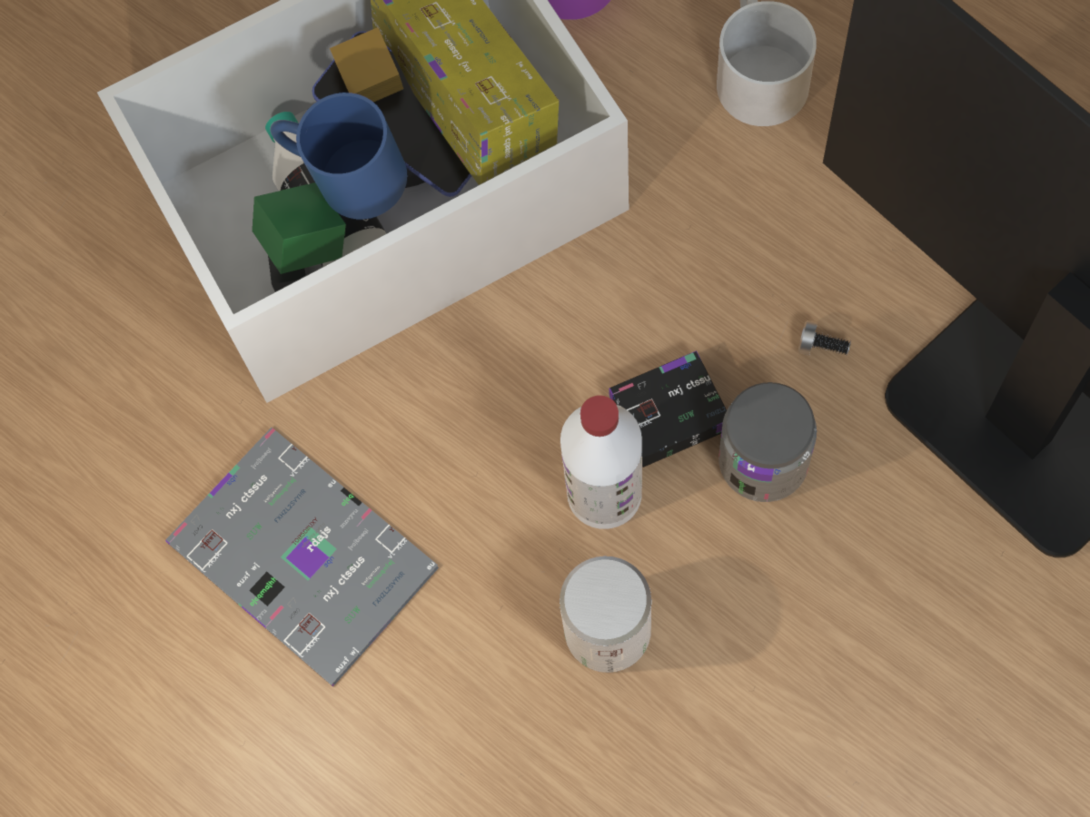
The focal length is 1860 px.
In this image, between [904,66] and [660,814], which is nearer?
[904,66]

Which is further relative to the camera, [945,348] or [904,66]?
[945,348]

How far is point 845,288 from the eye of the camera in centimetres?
169.7

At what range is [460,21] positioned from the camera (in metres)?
1.61

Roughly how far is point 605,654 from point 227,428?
1.365 ft

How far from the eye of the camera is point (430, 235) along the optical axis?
5.148 ft

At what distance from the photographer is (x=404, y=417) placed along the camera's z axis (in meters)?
1.68

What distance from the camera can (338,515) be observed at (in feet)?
5.37

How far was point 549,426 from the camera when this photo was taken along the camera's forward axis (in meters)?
1.67

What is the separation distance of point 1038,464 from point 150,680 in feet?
2.60

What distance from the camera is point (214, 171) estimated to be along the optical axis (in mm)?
1768

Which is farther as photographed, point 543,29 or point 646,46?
point 646,46

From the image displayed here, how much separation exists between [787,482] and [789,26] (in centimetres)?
44.9

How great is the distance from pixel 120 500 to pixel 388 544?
0.25 metres

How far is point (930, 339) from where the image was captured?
167.6 centimetres

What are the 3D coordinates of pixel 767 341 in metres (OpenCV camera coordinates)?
(0.202, -0.060, 1.683)

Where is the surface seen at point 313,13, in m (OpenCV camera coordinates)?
(-0.206, -0.353, 1.658)
